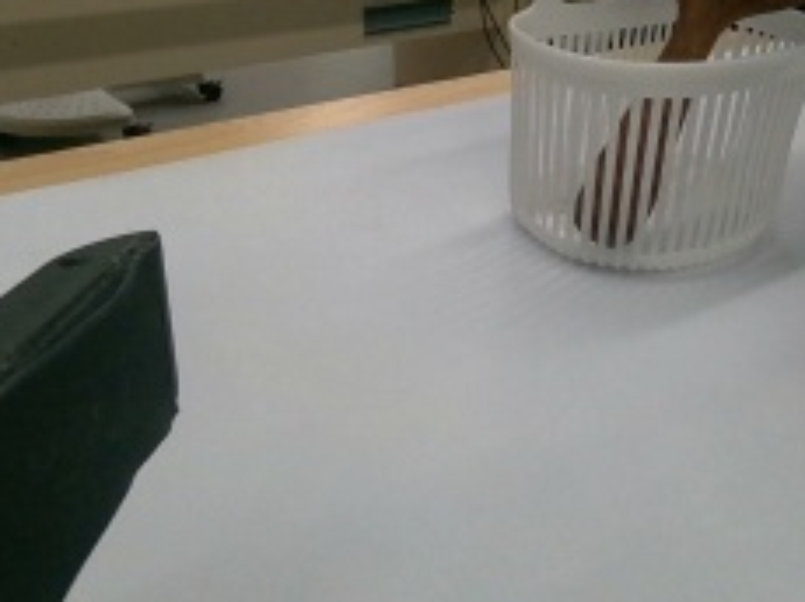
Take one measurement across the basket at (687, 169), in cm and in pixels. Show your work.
Real size ≈ 12.0 cm
Edges: (512, 50), (795, 128)
Size in pixels = √((795 - 512)² + (128 - 50)²) = 294 px
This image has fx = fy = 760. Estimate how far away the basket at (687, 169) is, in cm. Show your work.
Depth = focal length × real size / size in pixels = 760 × 12.0 / 294 = 31.0 cm
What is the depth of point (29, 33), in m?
1.26
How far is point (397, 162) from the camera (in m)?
0.42
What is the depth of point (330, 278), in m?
0.32
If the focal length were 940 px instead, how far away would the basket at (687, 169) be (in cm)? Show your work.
Depth = focal length × real size / size in pixels = 940 × 12.0 / 294 = 38.4 cm
